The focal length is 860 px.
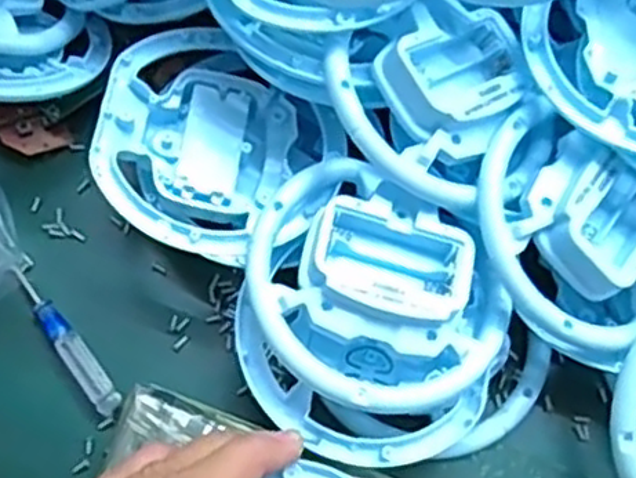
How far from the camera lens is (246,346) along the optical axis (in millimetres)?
332

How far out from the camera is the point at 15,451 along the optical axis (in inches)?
13.34

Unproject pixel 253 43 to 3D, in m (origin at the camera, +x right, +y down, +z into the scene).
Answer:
(-0.026, -0.077, 0.338)

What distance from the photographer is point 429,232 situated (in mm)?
332

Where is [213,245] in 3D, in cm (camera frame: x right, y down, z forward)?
(-4.1, 0.2, 33.4)

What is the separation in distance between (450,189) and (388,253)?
3.4 cm

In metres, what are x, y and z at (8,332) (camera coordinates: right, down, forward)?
(-0.126, 0.038, 0.349)

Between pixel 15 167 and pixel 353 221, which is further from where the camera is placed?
pixel 15 167

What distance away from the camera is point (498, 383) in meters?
0.365

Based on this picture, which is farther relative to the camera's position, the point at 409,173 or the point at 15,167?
the point at 15,167

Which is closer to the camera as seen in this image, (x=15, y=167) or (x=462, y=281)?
(x=462, y=281)

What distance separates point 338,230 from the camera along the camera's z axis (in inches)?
12.93

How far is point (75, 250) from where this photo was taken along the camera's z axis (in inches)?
14.73

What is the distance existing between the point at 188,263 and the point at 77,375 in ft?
0.219

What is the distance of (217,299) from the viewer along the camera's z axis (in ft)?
1.212

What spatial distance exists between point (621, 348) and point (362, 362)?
0.329ft

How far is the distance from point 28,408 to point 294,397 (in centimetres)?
10.9

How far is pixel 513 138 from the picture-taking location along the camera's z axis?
0.336 metres

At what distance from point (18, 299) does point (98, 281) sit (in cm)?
3.4

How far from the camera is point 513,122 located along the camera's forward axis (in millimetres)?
339

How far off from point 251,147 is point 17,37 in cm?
11.1
